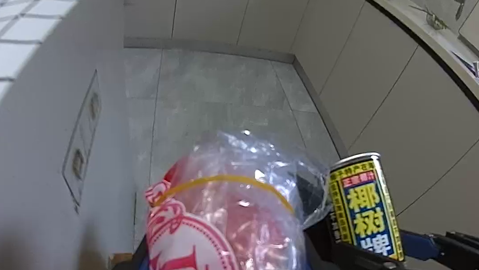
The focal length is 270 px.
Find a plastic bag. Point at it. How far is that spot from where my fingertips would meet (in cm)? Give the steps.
Where the fingertips would meet: at (223, 239), depth ≈ 13.1 cm
Plastic bag: at (230, 215), depth ≈ 9.6 cm
Ahead = object depth − fingertip depth = 9.6 − 13.1 = -3.5 cm
Right of the fingertips ≈ 0.3 cm
Down from the fingertips ≈ -1.8 cm
Straight-line distance = √(ahead² + right² + down²) = √((-3.5)² + 0.3² + (-1.8)²) = 3.9 cm
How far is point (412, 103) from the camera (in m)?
0.867
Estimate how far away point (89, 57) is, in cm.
29.3
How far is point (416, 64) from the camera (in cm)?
81.3
